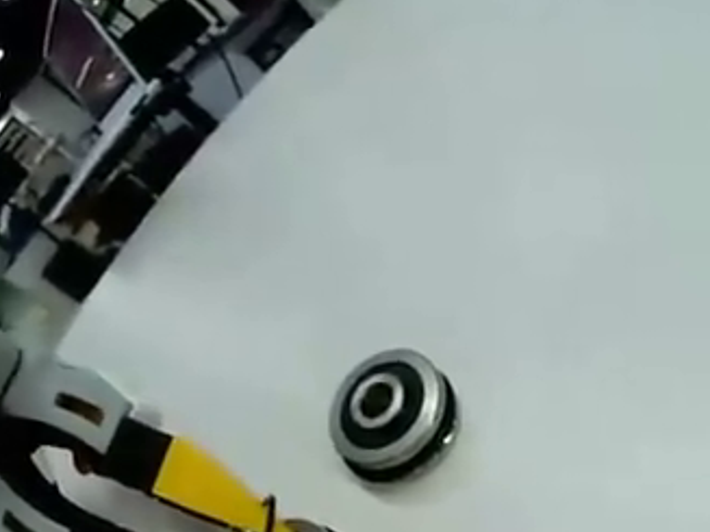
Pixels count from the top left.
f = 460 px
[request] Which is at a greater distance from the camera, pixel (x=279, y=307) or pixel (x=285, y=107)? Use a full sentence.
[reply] Comparing pixel (x=279, y=307) with pixel (x=285, y=107), the object at greater depth is pixel (x=285, y=107).
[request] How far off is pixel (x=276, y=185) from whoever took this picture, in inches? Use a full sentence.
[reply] The camera's distance to pixel (x=276, y=185) comes out to 14.1 inches.
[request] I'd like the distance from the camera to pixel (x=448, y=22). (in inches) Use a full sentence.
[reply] From the lens, pixel (x=448, y=22) is about 15.4 inches away.
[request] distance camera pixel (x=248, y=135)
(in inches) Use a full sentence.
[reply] The camera's distance to pixel (x=248, y=135) comes out to 19.9 inches.
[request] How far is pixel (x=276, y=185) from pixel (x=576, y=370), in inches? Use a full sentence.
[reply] The segment joining pixel (x=276, y=185) and pixel (x=576, y=370) has a length of 11.0 inches.
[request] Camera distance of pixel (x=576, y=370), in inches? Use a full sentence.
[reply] Pixel (x=576, y=370) has a depth from the camera of 5.2 inches.
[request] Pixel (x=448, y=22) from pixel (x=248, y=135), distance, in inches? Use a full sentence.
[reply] The segment joining pixel (x=448, y=22) and pixel (x=248, y=135) has a length of 10.1 inches.
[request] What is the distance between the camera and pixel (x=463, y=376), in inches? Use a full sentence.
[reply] Pixel (x=463, y=376) sits 6.1 inches from the camera.
